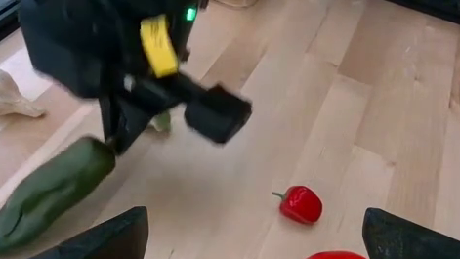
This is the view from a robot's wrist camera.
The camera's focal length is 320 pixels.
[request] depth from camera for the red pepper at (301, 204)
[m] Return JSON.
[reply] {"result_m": 0.276}
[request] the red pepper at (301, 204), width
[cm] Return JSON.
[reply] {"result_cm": 3.5}
